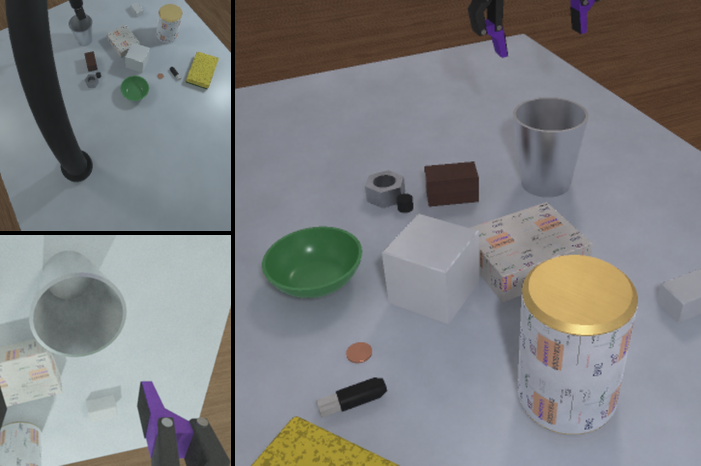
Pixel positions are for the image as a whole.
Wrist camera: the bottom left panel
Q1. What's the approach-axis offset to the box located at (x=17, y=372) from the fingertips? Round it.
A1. Roughly 13 cm ahead of the tips.

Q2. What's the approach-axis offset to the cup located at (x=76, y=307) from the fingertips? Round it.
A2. Roughly 15 cm ahead of the tips.

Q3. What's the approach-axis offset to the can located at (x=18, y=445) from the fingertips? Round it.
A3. Roughly 12 cm ahead of the tips.

